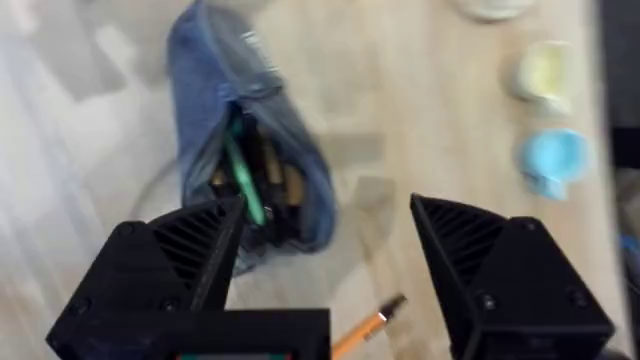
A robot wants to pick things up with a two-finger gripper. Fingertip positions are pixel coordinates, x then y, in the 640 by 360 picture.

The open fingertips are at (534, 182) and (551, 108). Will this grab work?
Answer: No

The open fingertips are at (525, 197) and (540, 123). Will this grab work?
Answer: Yes

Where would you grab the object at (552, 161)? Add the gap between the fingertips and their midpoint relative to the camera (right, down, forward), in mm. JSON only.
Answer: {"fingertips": [[531, 200], [547, 122]], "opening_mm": 90, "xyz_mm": [245, -15, 416]}

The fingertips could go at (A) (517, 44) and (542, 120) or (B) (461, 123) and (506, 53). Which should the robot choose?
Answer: A

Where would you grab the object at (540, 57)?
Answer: [[523, 40], [530, 118]]

